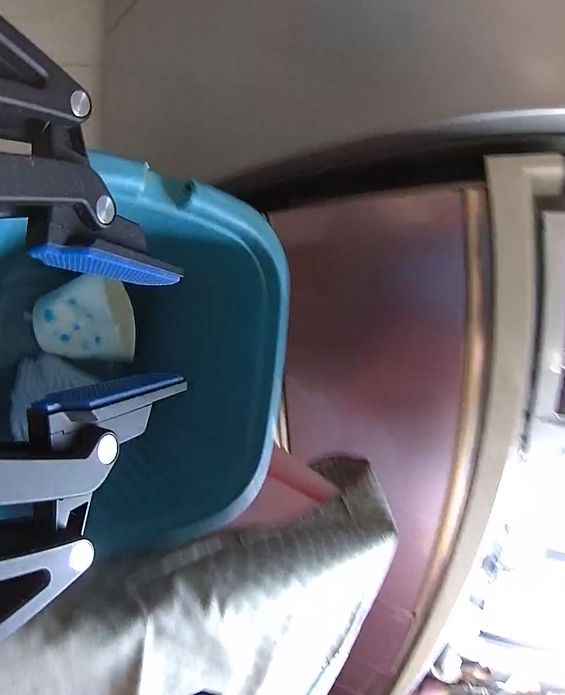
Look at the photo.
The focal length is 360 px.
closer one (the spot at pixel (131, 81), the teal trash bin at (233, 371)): the teal trash bin at (233, 371)
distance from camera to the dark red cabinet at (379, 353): 46.4 centimetres
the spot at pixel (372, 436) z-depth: 51.0 centimetres
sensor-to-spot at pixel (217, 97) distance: 39.1 centimetres
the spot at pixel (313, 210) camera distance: 47.4 centimetres
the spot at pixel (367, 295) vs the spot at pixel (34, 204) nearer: the spot at pixel (34, 204)
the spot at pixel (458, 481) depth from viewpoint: 42.6 centimetres
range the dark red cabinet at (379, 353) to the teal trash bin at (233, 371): 27.9 centimetres
